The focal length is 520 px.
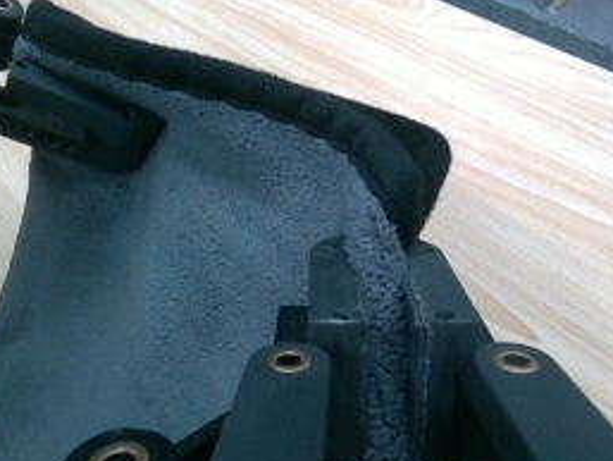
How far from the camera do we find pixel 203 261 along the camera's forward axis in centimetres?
13.3

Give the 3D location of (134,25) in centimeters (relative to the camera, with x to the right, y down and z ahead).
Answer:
(-12.3, -14.7, 38.1)

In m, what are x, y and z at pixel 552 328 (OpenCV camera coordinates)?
(0.107, 0.043, 0.219)

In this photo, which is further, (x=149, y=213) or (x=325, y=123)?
(x=149, y=213)

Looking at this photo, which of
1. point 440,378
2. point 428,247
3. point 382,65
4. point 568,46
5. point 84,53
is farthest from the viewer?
point 568,46

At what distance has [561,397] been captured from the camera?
62mm

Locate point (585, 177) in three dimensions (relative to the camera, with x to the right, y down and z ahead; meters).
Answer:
(0.147, -0.027, 0.267)

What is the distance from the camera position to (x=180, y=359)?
14.0 centimetres

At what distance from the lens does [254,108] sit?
0.363 feet

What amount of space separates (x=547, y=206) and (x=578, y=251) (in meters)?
0.03

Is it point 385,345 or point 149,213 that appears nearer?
point 385,345

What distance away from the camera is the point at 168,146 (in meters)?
0.14

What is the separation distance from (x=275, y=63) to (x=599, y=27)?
4.167 ft

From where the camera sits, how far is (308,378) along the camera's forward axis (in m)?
0.07

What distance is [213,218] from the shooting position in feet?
0.43

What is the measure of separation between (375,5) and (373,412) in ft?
1.14

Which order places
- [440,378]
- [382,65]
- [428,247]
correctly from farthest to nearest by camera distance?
[382,65] → [428,247] → [440,378]

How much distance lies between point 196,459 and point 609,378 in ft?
0.66

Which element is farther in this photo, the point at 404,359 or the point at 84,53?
the point at 84,53

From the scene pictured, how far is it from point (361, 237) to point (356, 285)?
0.49 inches

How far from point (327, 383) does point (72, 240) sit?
0.13 meters

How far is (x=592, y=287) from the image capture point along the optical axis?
229 mm

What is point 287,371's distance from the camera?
0.224 ft
